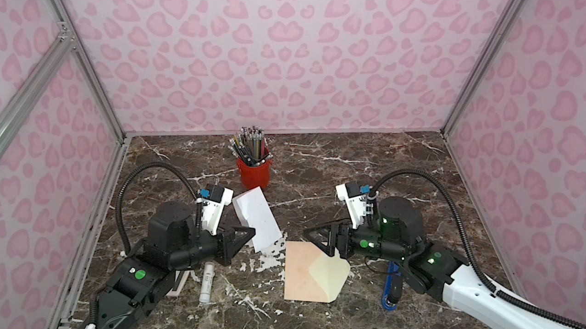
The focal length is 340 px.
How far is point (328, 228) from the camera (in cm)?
66.1
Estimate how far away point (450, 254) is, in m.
0.573
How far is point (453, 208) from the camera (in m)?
0.553
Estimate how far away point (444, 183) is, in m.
1.082
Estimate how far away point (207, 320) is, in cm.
83.2
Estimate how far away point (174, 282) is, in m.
0.570
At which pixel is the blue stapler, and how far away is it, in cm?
(385, 289), 86.9 cm
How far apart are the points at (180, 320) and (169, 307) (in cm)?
4.4
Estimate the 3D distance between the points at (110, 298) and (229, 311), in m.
0.402
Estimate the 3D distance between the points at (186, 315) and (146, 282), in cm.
37.1
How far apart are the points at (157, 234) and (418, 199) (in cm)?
81.5
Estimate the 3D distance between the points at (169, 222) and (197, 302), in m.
0.404
